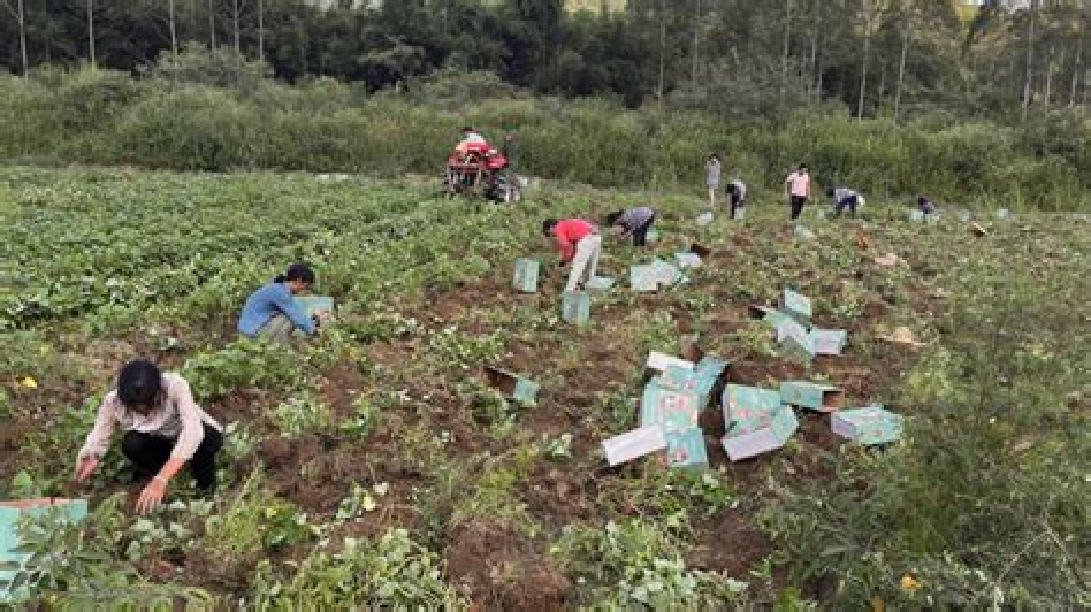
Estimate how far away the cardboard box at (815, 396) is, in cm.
518.0
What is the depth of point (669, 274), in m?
8.46
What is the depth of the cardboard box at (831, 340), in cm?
657.8
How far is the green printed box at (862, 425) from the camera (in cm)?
473.8
